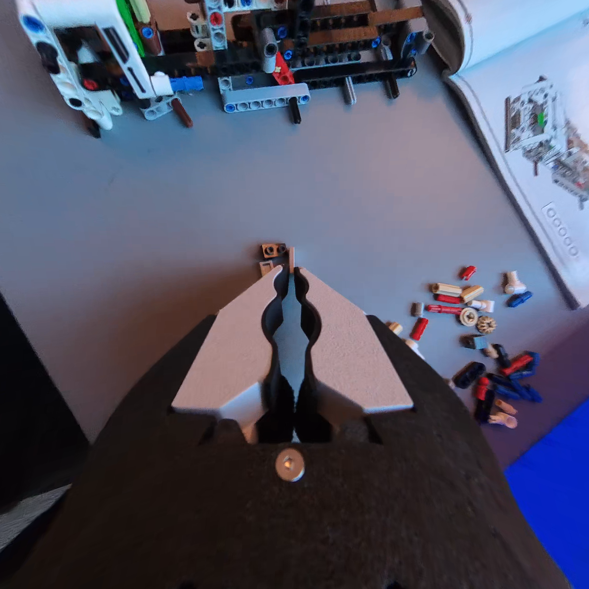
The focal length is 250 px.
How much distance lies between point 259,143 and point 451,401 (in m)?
0.17

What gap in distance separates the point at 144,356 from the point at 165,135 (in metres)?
0.13

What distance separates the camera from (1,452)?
0.702 ft

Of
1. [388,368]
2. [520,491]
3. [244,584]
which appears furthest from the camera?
[520,491]

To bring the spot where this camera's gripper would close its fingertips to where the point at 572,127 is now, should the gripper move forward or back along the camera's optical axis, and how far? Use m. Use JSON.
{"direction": "forward", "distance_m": 0.036}

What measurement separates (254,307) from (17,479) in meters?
0.33

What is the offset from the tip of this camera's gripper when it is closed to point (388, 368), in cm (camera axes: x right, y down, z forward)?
(2.9, 3.7, -7.8)

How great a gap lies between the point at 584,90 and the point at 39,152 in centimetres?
38.0

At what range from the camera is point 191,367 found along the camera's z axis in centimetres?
7.5

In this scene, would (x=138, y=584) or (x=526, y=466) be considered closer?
(x=138, y=584)

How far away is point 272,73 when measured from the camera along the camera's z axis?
0.15 m

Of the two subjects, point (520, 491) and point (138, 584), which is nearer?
point (138, 584)

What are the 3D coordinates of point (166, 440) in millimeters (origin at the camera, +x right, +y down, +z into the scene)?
(-30, 34, 57)

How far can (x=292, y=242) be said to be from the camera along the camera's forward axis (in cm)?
15.6

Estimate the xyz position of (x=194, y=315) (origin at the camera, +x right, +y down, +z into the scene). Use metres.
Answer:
(-0.058, 0.012, 0.145)

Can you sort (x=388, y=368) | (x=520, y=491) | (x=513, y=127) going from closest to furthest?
(x=388, y=368), (x=520, y=491), (x=513, y=127)

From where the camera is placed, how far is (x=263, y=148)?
0.516 ft

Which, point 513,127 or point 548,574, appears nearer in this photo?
point 548,574

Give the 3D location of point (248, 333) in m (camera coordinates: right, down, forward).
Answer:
(-0.016, 0.014, 0.087)

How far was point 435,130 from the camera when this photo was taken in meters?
0.18

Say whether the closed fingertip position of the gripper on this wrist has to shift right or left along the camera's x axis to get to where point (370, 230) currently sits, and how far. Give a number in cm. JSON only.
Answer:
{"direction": "right", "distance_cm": 5.2}

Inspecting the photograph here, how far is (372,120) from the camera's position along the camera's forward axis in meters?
0.17

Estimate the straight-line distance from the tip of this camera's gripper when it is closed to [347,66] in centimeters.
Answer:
13.8

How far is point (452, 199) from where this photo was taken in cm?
17.5

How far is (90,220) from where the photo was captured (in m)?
0.14

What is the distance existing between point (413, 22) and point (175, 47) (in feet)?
0.47

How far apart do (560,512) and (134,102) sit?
0.33 m
